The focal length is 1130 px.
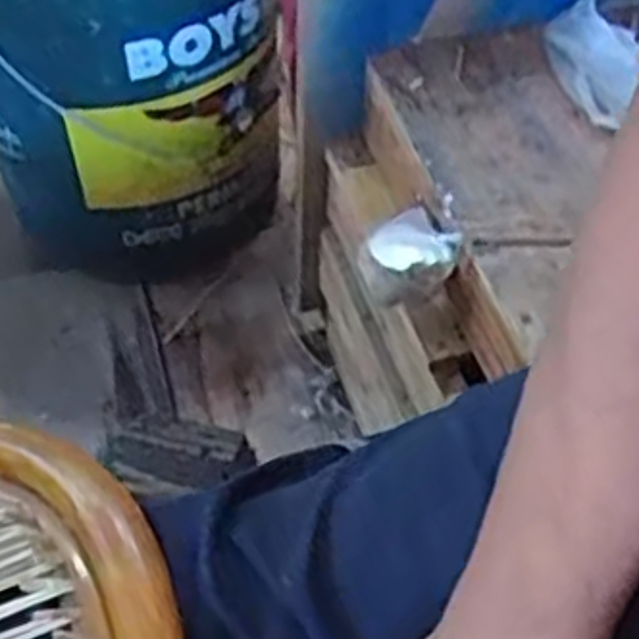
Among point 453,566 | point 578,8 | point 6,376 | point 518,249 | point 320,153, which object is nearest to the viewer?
point 453,566

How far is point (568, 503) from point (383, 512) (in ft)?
0.444

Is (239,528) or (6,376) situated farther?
(6,376)

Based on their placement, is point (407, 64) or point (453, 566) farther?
point (407, 64)

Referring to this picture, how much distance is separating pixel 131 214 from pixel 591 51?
0.413 metres

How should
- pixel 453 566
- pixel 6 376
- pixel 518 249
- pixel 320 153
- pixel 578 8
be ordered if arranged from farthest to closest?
pixel 6 376 > pixel 320 153 > pixel 578 8 > pixel 518 249 > pixel 453 566

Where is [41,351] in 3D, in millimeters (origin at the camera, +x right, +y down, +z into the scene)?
(-240, 27, 959)

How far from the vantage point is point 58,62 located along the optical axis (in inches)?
32.33

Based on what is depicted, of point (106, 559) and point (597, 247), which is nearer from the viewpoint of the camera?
point (597, 247)

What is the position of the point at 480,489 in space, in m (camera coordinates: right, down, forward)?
(0.067, 0.071, 0.473)

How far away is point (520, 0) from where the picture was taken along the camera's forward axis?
759 mm

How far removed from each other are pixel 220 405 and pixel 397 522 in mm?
462

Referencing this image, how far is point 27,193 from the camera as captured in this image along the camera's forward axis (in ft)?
3.192

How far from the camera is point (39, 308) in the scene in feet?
3.200

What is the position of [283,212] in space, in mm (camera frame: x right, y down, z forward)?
(-34, -100, 1063)

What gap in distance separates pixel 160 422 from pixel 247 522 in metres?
0.389

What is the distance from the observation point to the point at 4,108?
89.8cm

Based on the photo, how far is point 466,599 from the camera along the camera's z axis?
1.242 feet

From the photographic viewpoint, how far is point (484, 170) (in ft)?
2.260

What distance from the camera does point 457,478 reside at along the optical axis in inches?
18.84

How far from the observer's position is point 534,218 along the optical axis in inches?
26.07

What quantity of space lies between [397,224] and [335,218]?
15.6cm

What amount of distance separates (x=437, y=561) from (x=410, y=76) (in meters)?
0.378
